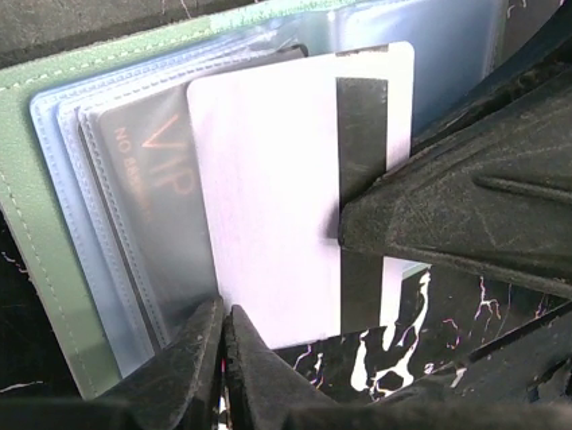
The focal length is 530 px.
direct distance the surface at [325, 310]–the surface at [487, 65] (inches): 3.9
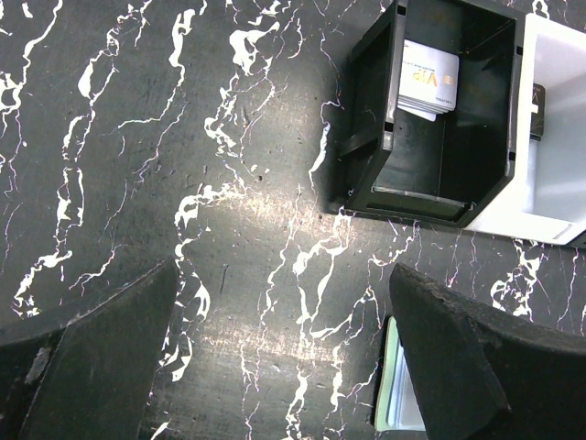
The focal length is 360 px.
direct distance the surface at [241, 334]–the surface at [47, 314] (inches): 9.0
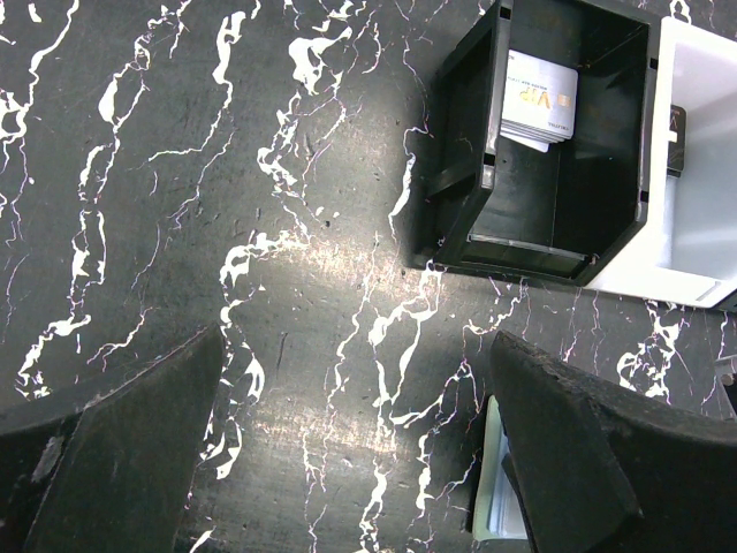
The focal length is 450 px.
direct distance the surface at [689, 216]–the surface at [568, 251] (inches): 6.2
